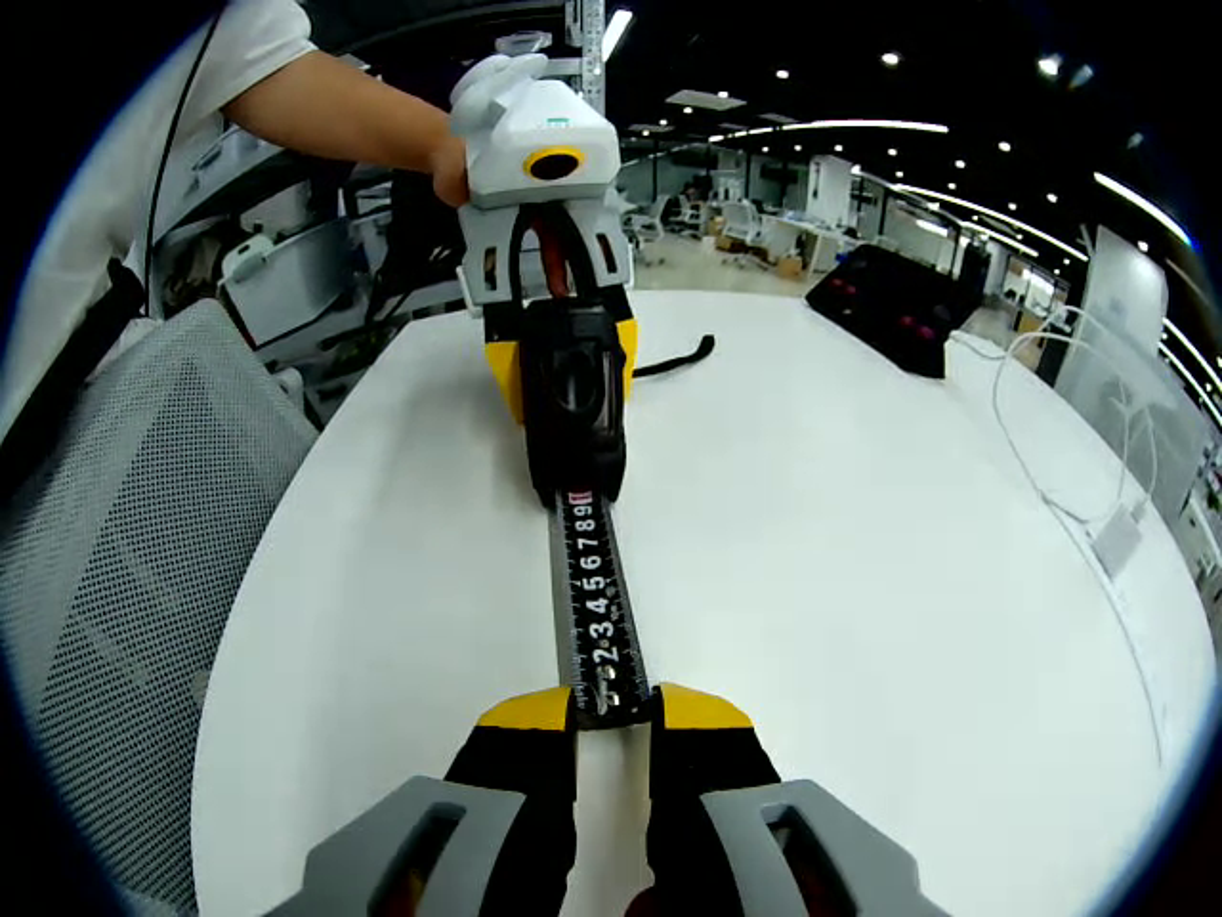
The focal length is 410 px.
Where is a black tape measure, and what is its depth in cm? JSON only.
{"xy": [608, 679], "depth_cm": 11.6}
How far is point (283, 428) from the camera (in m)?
0.23
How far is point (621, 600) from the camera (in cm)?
14.1
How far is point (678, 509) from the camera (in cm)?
19.1
